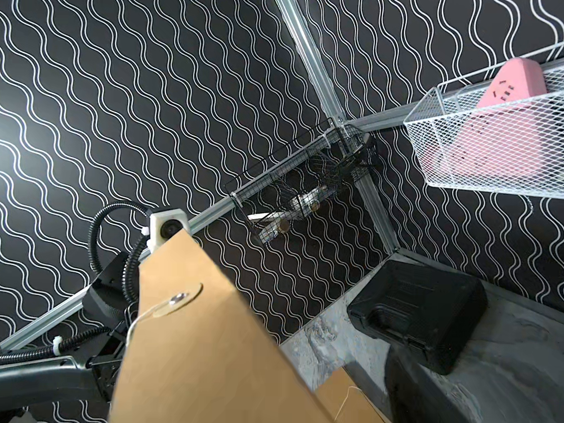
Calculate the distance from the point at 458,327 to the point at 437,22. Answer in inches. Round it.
20 inches
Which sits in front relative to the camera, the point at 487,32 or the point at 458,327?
The point at 487,32 is closest.
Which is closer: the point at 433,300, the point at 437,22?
Pretty sure it's the point at 437,22.
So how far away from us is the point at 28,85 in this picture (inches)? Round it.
Approximately 23 inches.
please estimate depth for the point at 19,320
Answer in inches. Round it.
The point at 19,320 sits about 25 inches away.
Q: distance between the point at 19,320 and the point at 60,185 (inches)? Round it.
Estimated: 11 inches.
